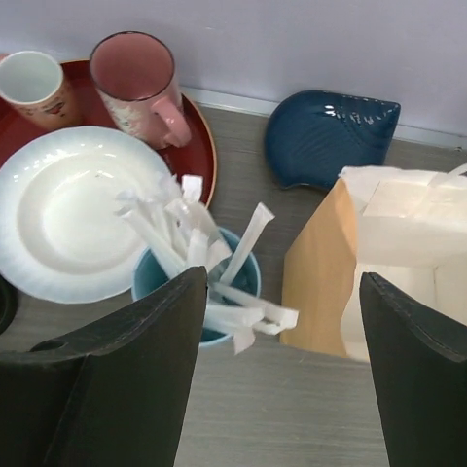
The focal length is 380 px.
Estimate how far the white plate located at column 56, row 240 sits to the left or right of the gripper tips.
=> It comes to 0.267 m left.
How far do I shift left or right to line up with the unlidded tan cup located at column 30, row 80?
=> Probably 0.290 m left.
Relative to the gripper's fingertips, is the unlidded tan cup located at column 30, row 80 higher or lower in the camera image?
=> The unlidded tan cup located at column 30, row 80 is higher in the camera image.
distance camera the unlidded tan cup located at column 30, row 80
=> I'd say 0.425 m.
